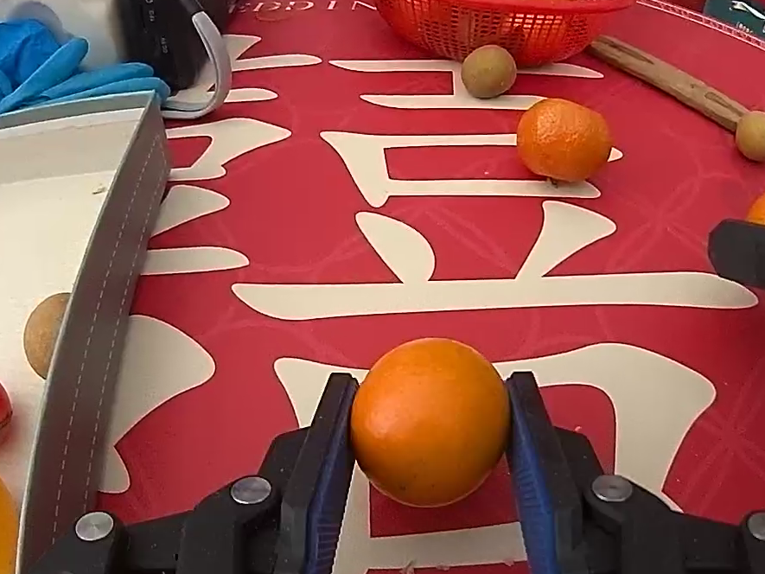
versus the red basket @ x=443, y=22, the orange @ x=430, y=412 in camera depth: closer
In image terms, the vertical direction the red basket @ x=443, y=22 must move to reach the orange @ x=430, y=412 is down.
